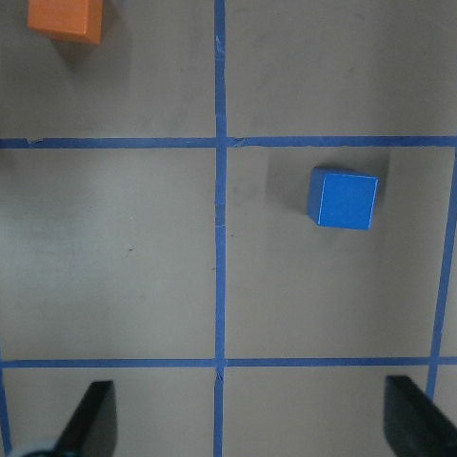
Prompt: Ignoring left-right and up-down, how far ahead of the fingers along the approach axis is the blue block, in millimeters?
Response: 248

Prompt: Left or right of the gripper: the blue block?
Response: right

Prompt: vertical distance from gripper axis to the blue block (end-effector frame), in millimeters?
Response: up: 61

